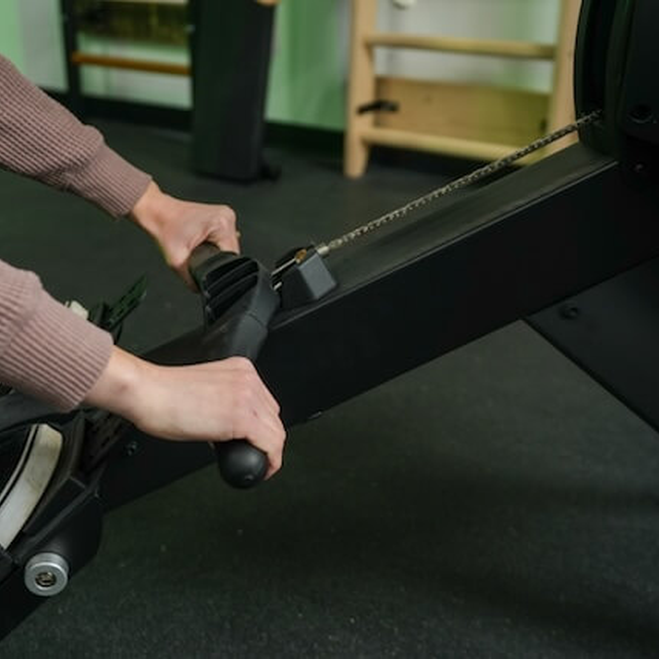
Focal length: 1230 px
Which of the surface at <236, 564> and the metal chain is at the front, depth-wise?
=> The metal chain.
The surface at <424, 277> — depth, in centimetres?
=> Approx. 102.1 cm.
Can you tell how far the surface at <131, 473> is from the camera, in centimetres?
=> Approx. 106.6 cm.
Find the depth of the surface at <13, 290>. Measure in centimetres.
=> Approx. 83.8 cm.
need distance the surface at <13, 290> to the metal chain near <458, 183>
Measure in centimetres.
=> Approx. 43.3 cm.
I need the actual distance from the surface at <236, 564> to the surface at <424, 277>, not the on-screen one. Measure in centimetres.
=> Approx. 50.4 cm.
